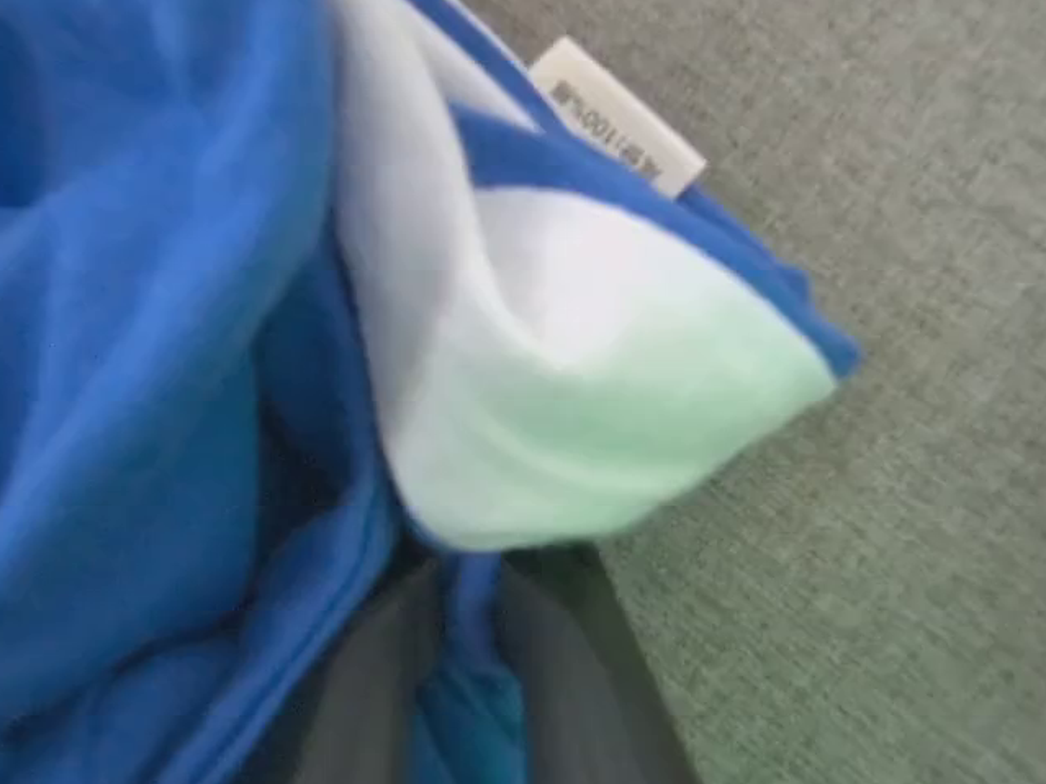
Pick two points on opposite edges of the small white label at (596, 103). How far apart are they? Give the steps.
True size ≈ 3.3 cm
Opposite edges: (540, 54), (690, 186)
Size in the image = sqrt((690 - 540)^2 + (186 - 54)^2) = 200 px
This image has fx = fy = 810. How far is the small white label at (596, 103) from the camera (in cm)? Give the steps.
Depth = focal length * true size / size in the image = 810 * 3.3 / 200 = 13.4 cm
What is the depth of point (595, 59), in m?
0.132
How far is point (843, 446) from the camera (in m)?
0.119
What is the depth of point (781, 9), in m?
0.131
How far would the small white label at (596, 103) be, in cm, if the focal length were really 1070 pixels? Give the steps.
Depth = focal length * true size / size in the image = 1070 * 3.3 / 200 = 17.7 cm
